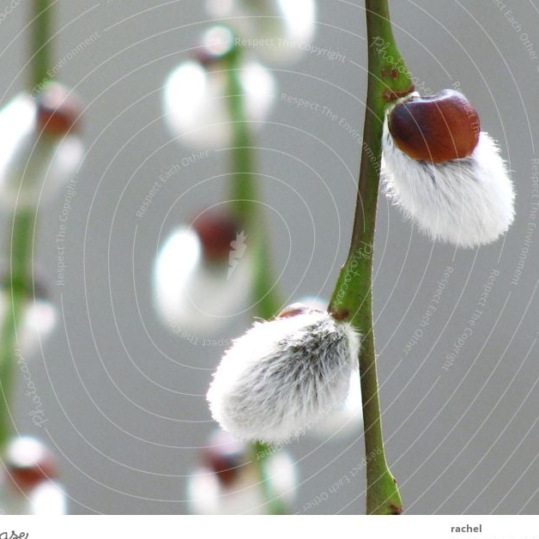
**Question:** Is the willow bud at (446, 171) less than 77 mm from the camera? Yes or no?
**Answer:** no

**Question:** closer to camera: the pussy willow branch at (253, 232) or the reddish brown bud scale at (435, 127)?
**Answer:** the reddish brown bud scale

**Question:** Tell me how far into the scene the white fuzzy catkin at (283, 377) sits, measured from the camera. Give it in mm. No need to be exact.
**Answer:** 100 mm

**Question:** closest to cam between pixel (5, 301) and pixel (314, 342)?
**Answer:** pixel (314, 342)

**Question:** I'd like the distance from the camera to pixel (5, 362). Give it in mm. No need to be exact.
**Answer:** 134 mm

